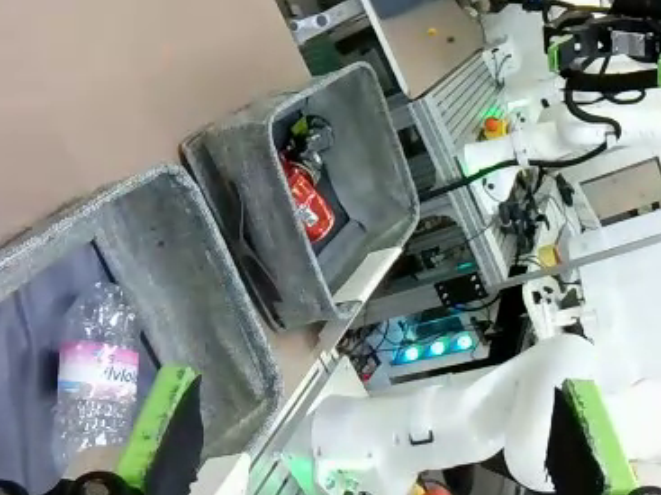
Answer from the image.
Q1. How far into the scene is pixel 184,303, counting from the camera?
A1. 52.8 centimeters

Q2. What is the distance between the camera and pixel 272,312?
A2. 65.4 centimeters

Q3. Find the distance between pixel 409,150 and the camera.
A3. 179.0 centimeters

